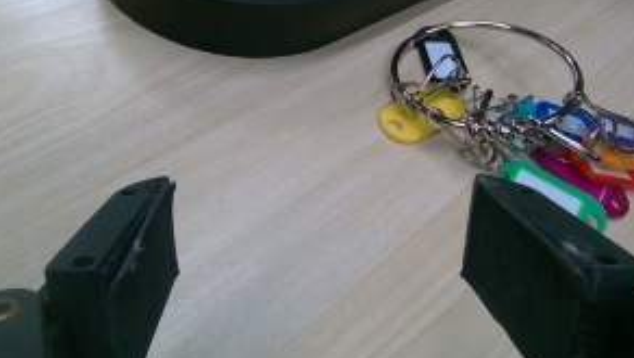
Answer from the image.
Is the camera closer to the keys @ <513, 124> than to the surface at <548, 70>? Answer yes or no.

yes

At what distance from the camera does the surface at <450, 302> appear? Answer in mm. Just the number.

171

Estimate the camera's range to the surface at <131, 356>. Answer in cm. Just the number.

7.3

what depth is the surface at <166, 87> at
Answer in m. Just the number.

0.193

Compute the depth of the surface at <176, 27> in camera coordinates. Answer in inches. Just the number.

7.9

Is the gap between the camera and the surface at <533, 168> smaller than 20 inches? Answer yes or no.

yes

